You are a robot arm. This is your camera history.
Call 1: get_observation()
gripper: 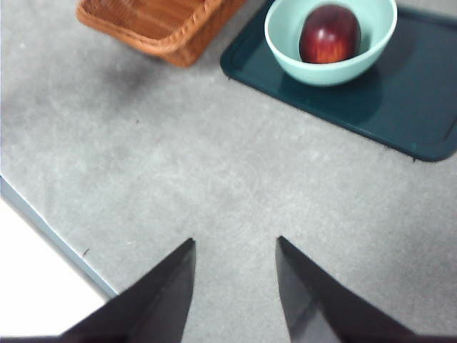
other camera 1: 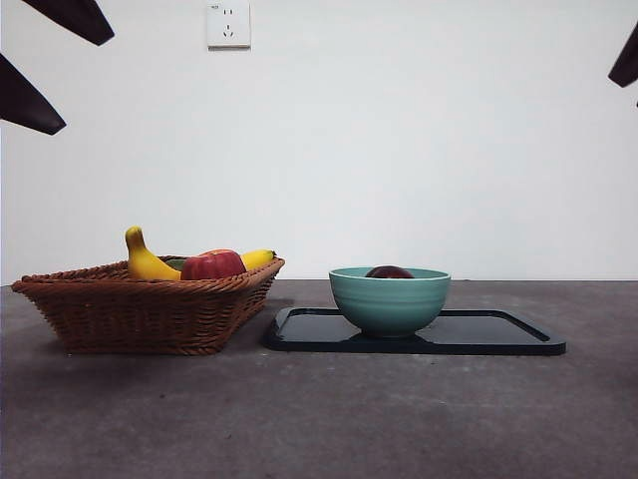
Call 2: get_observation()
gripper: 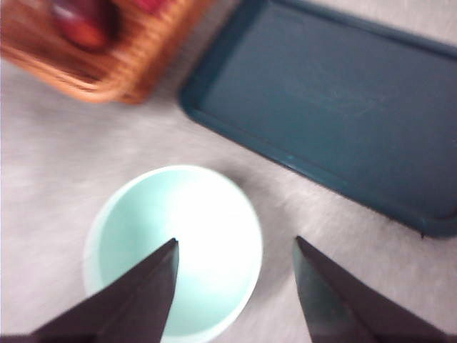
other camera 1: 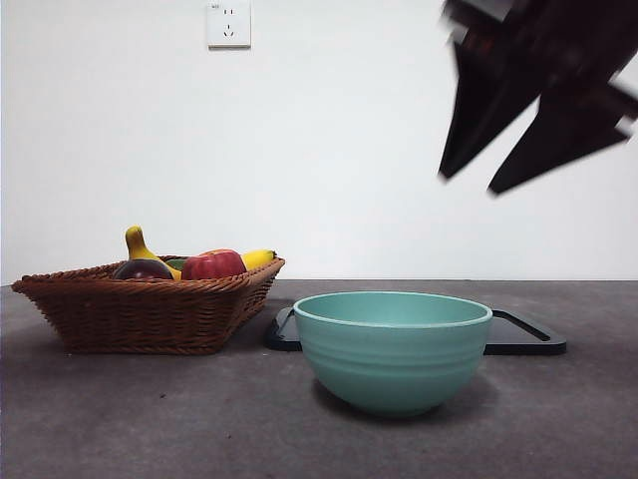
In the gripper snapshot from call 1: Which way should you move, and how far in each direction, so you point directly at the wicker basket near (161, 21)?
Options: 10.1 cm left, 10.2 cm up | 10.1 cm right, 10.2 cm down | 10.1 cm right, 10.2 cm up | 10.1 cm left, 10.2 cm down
10.1 cm left, 10.2 cm up
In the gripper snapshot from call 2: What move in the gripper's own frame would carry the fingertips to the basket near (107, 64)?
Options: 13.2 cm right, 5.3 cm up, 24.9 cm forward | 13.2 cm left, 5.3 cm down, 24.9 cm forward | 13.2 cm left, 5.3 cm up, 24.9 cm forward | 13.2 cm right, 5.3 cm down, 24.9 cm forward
13.2 cm left, 5.3 cm up, 24.9 cm forward
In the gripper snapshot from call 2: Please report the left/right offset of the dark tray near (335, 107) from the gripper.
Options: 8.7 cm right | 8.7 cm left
8.7 cm right
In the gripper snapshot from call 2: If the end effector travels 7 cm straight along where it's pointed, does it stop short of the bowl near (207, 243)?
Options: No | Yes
Yes
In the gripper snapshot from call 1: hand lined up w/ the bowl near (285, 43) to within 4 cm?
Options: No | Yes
No
